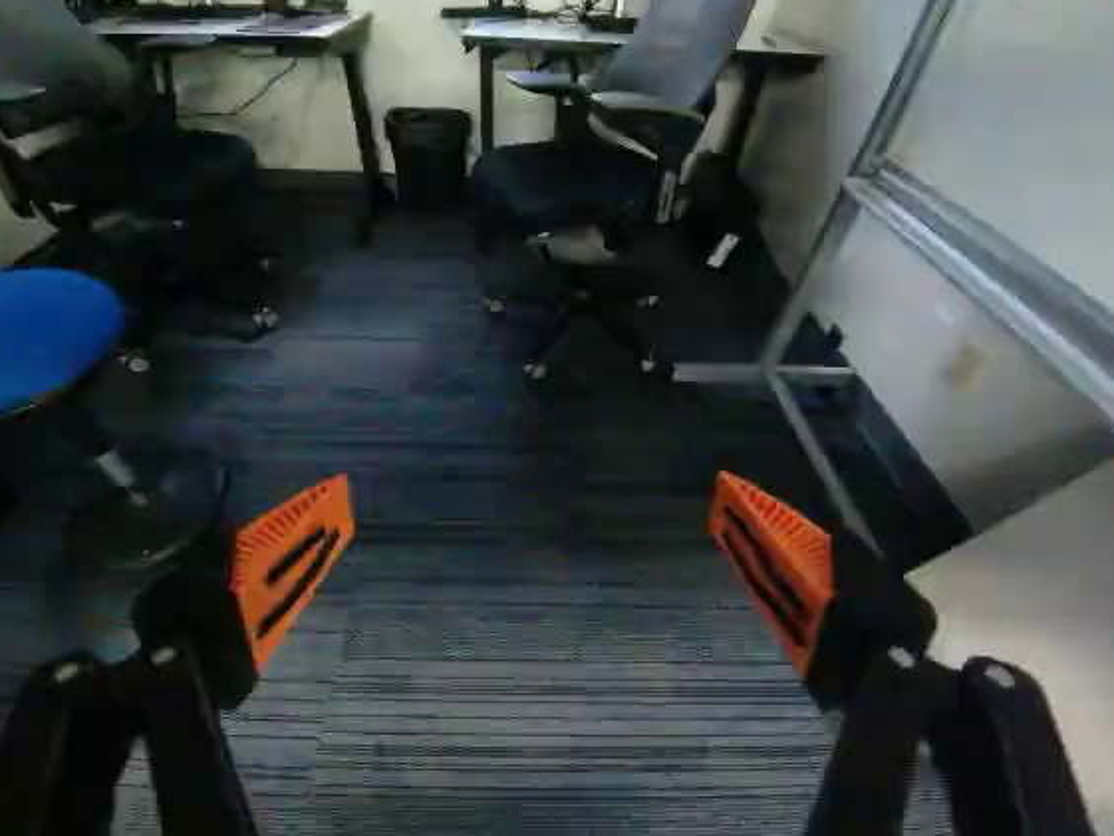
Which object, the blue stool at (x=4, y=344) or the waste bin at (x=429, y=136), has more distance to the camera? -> the waste bin
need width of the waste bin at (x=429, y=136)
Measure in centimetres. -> 32.0 centimetres
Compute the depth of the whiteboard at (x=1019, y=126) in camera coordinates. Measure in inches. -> 26.6 inches
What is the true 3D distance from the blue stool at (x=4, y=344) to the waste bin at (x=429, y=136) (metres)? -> 1.746 metres
